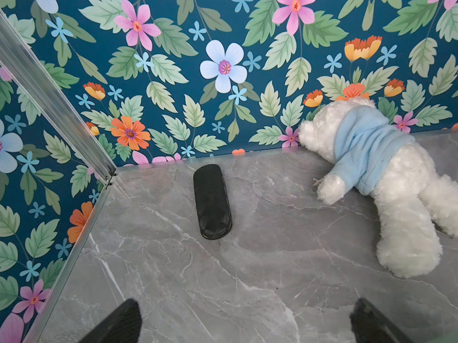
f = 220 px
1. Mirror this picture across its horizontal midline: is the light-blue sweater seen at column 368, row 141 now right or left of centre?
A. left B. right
B.
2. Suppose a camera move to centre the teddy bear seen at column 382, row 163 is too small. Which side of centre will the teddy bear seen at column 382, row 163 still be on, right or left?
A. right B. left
A.
